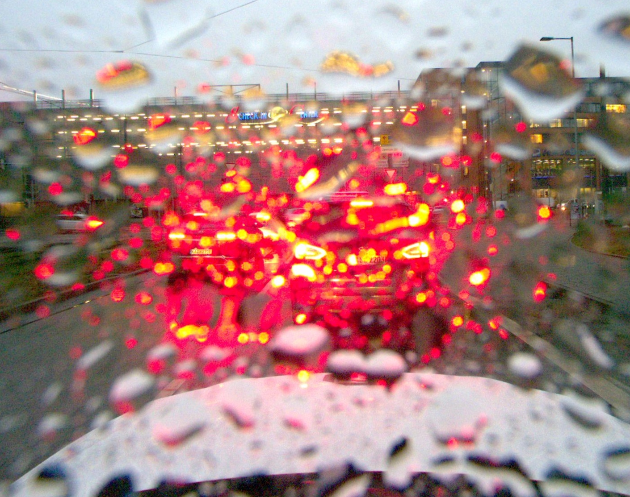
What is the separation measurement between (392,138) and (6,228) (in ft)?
179

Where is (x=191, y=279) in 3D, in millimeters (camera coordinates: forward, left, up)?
(10518, 2838, -680)

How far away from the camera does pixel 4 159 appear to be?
3617 cm

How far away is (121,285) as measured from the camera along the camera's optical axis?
9719mm

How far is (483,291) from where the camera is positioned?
7.89 metres

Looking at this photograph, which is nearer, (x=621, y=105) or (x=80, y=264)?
(x=80, y=264)

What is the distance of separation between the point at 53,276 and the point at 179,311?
289 centimetres

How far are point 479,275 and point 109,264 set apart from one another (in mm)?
9577

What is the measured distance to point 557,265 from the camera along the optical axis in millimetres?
9562

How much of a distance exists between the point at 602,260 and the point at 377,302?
7372 mm

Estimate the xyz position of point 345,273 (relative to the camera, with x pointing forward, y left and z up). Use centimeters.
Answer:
(526, -39, -29)

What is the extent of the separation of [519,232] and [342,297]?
55.2 ft

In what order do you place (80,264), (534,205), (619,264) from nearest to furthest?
(619,264) → (80,264) → (534,205)

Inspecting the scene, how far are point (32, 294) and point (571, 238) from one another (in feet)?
51.2

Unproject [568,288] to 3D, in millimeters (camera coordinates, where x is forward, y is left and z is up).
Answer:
(7411, -4511, -703)

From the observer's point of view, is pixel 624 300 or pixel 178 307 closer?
pixel 624 300

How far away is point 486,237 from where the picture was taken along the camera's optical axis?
56.0 ft

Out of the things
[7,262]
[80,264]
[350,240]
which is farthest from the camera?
[7,262]

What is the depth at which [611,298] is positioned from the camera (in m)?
6.36

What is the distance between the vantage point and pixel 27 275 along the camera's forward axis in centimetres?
1103

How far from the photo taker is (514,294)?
751cm

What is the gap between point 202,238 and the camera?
10.6 meters
